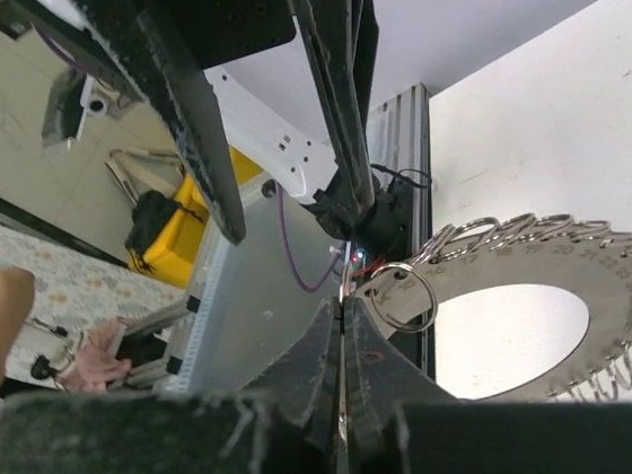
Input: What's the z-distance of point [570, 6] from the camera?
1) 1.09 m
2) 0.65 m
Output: 2)
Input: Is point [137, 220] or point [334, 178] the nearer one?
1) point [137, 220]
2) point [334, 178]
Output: 2)
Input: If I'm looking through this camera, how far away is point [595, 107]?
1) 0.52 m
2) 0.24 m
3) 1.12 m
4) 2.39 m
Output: 1)
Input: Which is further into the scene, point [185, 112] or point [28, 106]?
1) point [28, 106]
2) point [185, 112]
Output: 1)
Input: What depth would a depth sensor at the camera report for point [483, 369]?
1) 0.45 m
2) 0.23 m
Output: 1)
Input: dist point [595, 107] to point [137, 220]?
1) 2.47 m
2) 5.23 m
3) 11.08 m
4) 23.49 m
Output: 1)
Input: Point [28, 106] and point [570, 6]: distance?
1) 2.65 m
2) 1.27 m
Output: 1)
